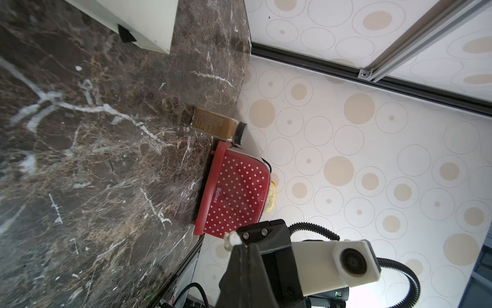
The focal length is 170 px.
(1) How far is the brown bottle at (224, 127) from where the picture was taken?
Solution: ~326 mm
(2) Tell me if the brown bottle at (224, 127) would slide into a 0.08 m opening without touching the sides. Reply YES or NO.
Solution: YES
